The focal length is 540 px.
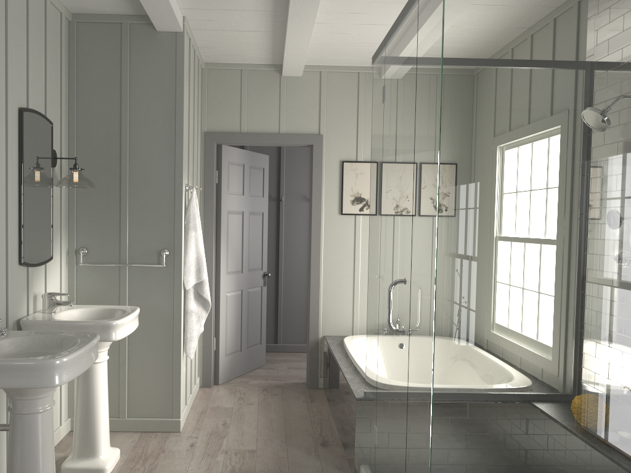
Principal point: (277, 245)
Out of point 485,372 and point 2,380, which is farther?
point 2,380

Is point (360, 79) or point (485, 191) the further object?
point (360, 79)

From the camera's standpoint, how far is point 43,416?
2297 mm

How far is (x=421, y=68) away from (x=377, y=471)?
1.90m

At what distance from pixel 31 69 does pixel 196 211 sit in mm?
1333

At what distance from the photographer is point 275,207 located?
5990mm

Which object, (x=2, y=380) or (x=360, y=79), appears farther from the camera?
(x=360, y=79)

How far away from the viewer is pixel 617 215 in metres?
1.83

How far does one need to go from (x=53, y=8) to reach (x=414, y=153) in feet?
8.17

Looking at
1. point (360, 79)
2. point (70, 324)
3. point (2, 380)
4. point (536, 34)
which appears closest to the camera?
point (536, 34)

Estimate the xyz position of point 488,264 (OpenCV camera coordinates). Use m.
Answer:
(0.71, 0.07, 1.83)

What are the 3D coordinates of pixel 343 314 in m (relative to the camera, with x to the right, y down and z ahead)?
(0.57, 0.60, 4.74)

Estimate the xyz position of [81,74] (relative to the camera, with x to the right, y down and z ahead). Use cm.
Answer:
(-130, -113, 360)

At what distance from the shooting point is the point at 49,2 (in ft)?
10.6

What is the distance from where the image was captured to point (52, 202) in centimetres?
330

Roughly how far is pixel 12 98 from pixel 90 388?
63.6 inches

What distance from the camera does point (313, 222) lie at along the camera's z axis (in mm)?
4674

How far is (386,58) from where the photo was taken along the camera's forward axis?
8.74 ft

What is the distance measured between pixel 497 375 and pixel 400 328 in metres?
0.50

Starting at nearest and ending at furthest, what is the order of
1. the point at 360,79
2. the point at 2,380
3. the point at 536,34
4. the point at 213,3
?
the point at 536,34 → the point at 2,380 → the point at 213,3 → the point at 360,79

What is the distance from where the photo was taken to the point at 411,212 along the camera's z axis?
2.14m

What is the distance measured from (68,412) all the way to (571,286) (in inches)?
125

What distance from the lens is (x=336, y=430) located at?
3781 mm
